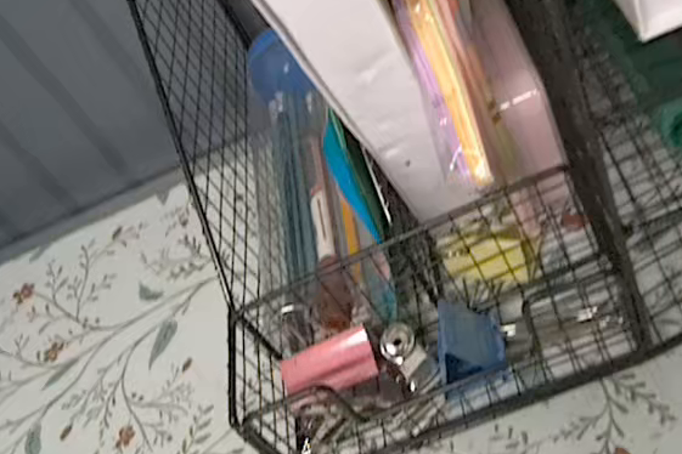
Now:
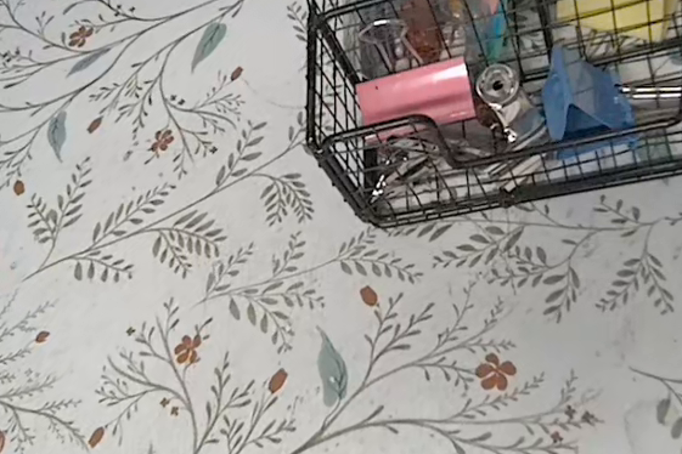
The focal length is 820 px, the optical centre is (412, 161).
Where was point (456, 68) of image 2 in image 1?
[357, 335]
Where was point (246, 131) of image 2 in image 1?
[196, 416]
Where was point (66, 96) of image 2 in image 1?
[40, 409]
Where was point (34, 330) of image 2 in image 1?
out of view
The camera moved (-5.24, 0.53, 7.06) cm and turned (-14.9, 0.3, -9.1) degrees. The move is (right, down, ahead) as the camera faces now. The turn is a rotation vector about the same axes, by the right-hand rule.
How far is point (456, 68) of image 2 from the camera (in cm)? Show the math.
Same point in image 1: (357, 335)
Lens distortion: small, but non-square pixels can throw off triangulation
Estimated depth ≈ 34.5 cm
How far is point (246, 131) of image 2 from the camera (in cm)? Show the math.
Same point in image 1: (196, 416)
Lens distortion: small, but non-square pixels can throw off triangulation
Estimated depth ≈ 41.3 cm
